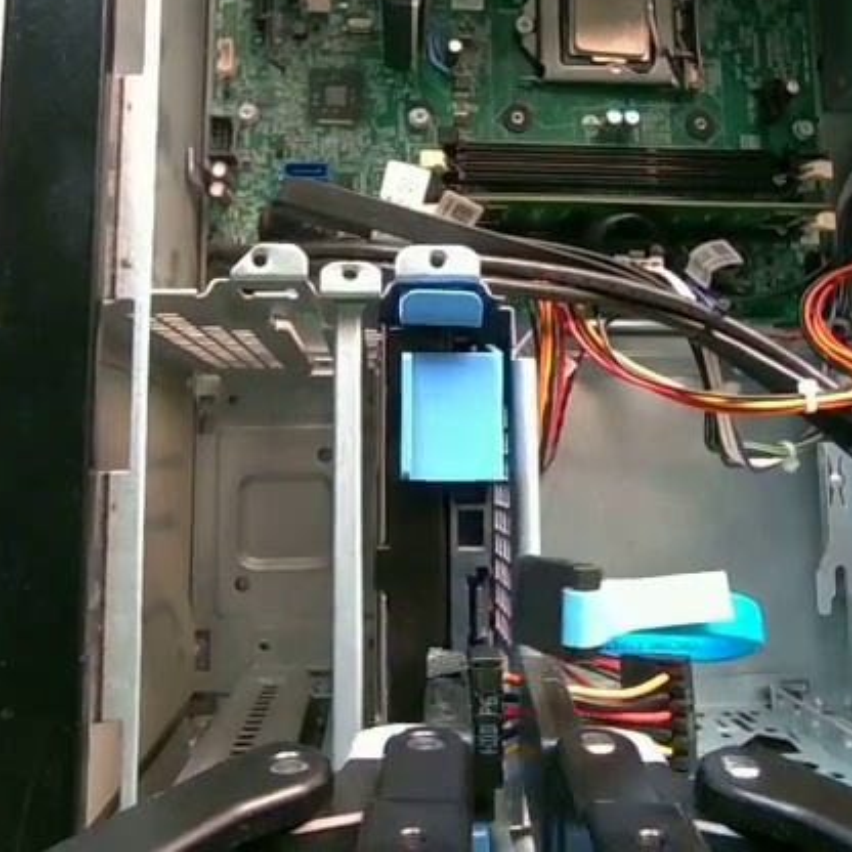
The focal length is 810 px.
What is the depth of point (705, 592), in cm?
13.9
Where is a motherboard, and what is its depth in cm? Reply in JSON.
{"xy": [576, 44], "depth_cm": 32.7}
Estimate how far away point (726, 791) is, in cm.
9.6
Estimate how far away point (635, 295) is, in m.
0.258
